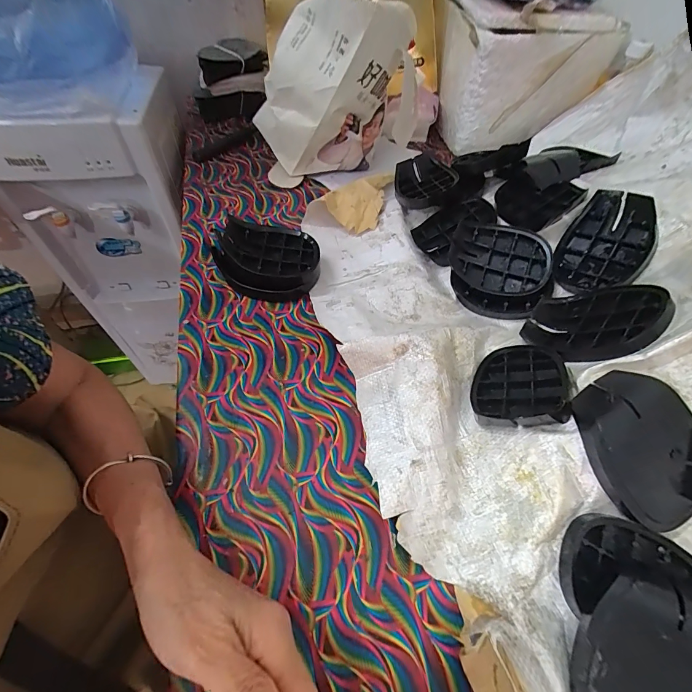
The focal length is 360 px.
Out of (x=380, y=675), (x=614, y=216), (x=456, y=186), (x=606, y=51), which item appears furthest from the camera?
(x=606, y=51)

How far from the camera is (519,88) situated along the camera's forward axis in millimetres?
632

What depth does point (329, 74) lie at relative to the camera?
21.29 inches

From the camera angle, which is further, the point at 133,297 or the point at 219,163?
the point at 133,297

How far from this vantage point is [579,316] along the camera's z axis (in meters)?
0.393

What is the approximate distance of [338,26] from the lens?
51.3 cm

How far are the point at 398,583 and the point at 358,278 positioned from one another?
1.123ft

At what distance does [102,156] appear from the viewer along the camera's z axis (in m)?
0.575

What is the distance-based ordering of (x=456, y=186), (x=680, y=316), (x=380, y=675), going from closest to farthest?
(x=380, y=675) < (x=680, y=316) < (x=456, y=186)

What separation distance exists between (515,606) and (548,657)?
0.035 m

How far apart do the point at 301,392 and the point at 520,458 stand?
0.219m

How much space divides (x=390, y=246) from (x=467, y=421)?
0.265 m

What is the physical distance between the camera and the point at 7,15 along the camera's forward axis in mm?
440

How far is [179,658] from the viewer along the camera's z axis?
0.175 m

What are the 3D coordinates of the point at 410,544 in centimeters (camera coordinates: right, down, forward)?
(5.4, 16.4, 29.6)

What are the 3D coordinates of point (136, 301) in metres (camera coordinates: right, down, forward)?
(-0.492, -0.105, 0.837)

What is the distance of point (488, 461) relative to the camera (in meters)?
0.335

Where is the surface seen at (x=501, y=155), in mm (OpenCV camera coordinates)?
(225, -275, 517)

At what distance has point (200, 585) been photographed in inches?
7.77

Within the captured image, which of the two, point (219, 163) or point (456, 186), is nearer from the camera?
point (456, 186)

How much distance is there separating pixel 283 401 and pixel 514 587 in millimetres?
253

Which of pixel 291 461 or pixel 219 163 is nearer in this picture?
pixel 291 461

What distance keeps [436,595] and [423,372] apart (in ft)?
0.623
